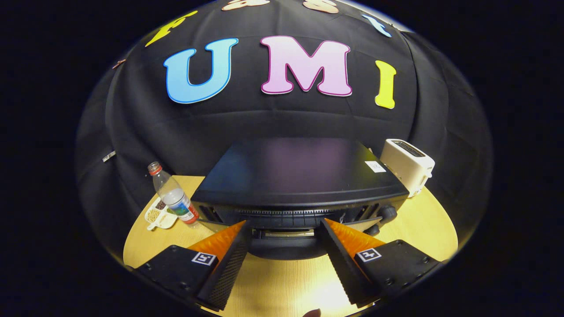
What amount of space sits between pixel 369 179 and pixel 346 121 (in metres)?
0.44

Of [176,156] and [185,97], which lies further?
[176,156]

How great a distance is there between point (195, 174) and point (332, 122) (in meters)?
0.66

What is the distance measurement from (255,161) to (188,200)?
200 millimetres

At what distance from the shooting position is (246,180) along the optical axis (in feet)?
0.65

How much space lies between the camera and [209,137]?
502 mm

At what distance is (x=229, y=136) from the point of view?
514 mm

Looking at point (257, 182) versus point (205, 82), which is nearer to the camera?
point (257, 182)

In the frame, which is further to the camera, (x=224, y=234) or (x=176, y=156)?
(x=176, y=156)

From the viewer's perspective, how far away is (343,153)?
0.27 metres

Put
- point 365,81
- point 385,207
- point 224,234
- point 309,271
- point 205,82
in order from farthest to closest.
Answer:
point 365,81
point 205,82
point 309,271
point 385,207
point 224,234

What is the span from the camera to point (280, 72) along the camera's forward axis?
1.336 ft

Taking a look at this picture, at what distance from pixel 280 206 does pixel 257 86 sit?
46.5cm

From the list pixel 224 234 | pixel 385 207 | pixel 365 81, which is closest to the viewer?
pixel 224 234

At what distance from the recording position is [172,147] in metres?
0.49

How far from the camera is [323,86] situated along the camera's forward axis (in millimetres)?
454

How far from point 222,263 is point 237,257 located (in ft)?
0.08

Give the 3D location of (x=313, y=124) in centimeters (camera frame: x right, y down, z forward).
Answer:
(10.6, -17.8, 53.4)

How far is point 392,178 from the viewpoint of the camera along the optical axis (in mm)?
195

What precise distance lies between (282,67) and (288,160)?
1.348 feet

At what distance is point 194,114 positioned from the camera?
1.442 feet

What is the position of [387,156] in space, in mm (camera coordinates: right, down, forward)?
(376, -35, 436)

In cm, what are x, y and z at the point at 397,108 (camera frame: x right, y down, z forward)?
(59.6, -34.4, 53.9)
